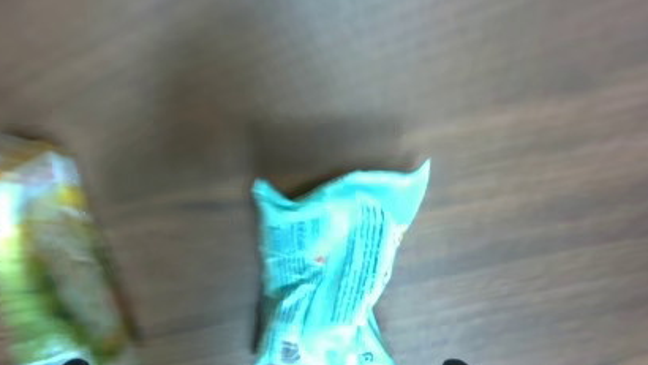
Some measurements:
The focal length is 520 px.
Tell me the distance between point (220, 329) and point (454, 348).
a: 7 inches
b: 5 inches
b
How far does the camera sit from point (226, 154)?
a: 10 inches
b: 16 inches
a
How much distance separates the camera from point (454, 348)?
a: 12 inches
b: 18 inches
a
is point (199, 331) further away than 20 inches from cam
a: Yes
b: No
b
